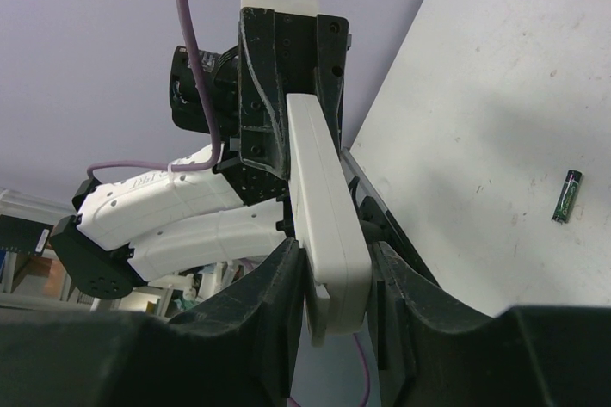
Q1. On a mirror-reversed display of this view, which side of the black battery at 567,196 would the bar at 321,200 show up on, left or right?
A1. Right

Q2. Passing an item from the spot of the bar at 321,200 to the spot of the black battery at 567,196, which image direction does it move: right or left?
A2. Right

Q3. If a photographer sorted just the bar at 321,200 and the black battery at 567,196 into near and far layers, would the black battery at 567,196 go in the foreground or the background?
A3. The background

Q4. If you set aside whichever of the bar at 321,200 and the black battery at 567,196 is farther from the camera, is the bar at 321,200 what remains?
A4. Yes

